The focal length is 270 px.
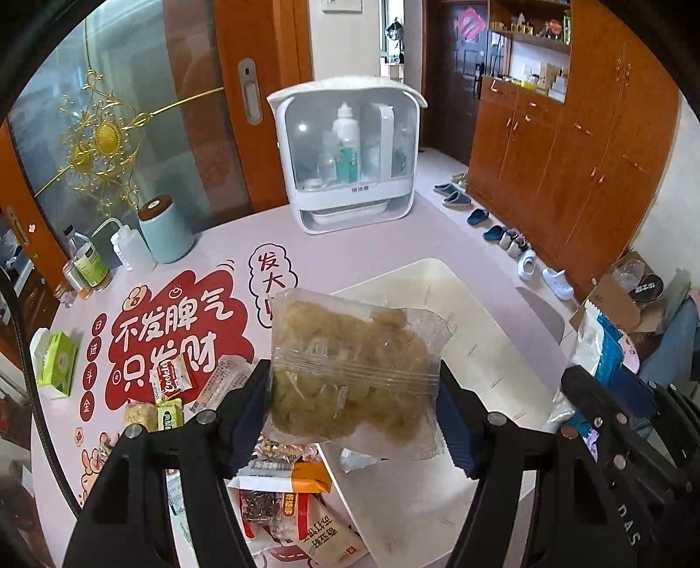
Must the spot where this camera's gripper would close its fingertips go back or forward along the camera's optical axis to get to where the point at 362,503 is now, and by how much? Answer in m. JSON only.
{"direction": "forward", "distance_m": 0.109}

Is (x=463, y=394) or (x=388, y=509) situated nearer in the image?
(x=463, y=394)

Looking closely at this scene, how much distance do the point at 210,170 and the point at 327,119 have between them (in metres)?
0.33

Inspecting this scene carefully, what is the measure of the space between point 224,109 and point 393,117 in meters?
0.36

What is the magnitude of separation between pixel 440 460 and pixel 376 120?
1.746 feet

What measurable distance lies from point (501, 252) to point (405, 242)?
1405 millimetres

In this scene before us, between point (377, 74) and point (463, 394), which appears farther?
point (377, 74)

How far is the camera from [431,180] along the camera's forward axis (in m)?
2.22

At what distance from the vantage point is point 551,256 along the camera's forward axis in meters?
1.42

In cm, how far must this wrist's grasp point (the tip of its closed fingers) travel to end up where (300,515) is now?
21.6

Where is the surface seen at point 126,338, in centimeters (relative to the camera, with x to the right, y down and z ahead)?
(-43.8, 8.4, 39.4)

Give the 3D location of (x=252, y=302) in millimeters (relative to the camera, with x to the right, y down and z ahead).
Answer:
(-164, 11, 440)

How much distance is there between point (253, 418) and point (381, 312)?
2.64 inches

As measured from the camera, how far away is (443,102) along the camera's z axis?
2324mm

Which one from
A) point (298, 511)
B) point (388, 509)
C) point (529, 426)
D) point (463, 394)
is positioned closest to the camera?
point (463, 394)

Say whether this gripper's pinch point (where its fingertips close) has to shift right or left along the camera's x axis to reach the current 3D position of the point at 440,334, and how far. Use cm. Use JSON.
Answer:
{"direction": "right", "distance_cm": 4.2}

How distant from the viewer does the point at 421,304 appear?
1.370 ft

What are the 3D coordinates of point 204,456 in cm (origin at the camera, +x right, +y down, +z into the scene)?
(-3.8, 4.3, 5.5)

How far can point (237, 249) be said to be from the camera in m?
0.54

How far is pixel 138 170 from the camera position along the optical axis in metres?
0.44

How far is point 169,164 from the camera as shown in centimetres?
47.9

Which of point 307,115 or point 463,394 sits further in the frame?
point 307,115

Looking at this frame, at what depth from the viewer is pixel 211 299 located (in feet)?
1.47

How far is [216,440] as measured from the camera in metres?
0.07

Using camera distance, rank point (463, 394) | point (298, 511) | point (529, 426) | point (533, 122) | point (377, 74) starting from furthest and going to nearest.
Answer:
point (533, 122)
point (377, 74)
point (529, 426)
point (298, 511)
point (463, 394)

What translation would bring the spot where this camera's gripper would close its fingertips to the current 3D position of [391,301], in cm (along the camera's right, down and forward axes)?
(6.4, -2.7, 25.8)

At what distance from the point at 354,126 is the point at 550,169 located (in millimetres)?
1530
